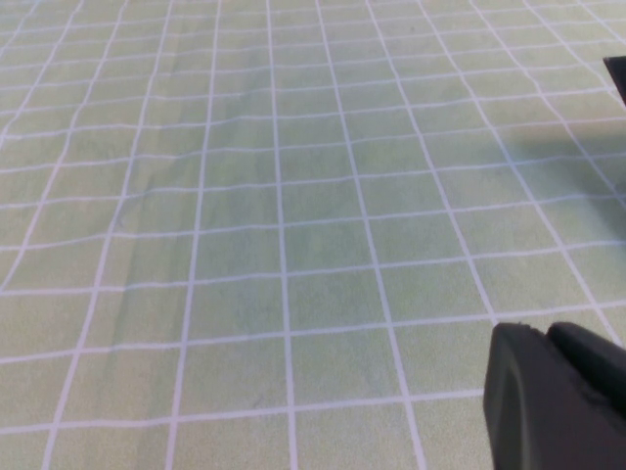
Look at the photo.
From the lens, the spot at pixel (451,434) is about 23.4 centimeters away.
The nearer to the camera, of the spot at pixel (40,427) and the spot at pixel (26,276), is the spot at pixel (40,427).
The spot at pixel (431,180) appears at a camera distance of 35.2 centimeters.
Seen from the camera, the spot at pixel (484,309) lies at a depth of 27.8 centimeters.
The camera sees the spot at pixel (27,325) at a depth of 28.9 centimeters.
